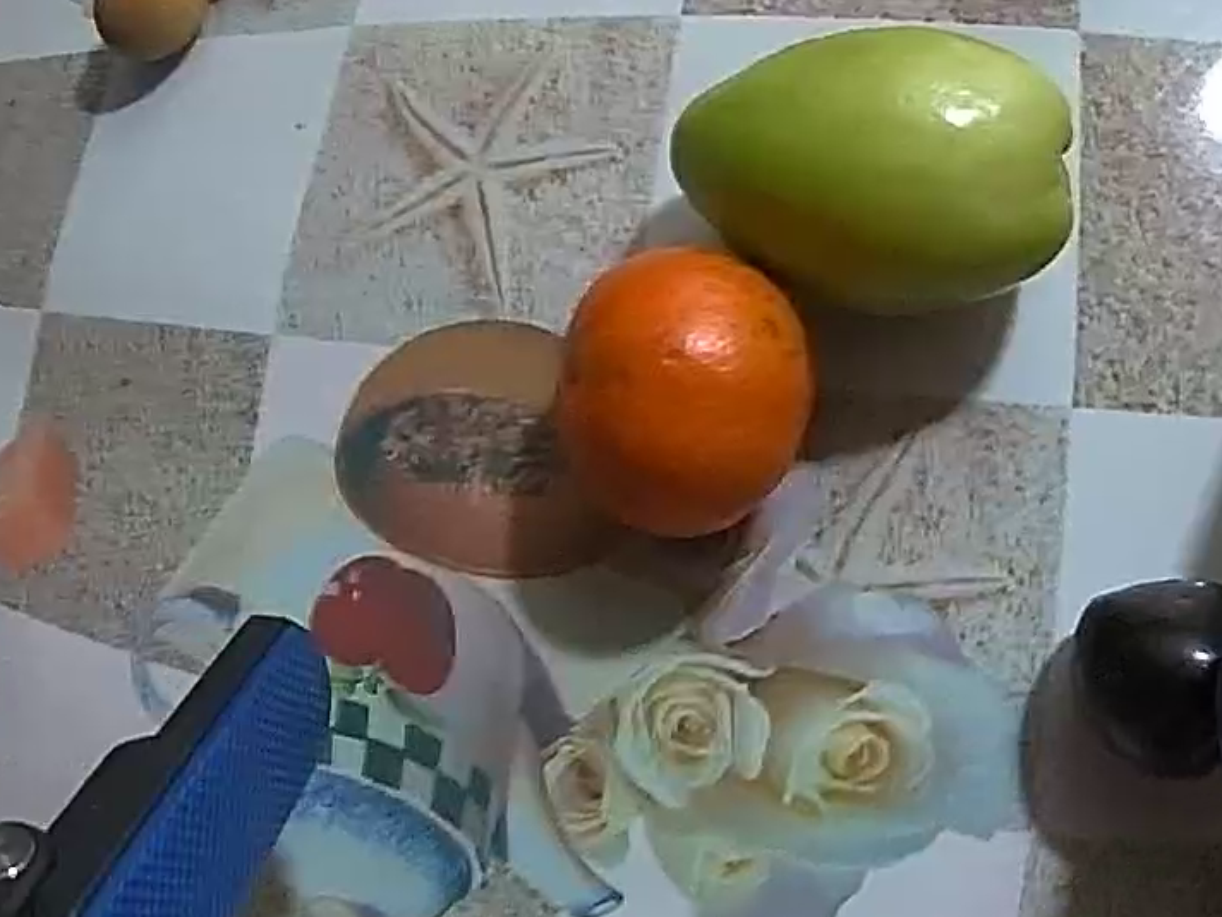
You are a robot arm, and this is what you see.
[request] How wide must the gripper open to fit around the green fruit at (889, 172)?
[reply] I'd put it at 4 centimeters.
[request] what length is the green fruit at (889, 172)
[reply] Looks like 5 centimeters.
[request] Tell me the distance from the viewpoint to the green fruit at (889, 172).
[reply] 13 centimeters.
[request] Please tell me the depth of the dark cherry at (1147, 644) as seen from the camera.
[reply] Somewhere near 12 centimeters.
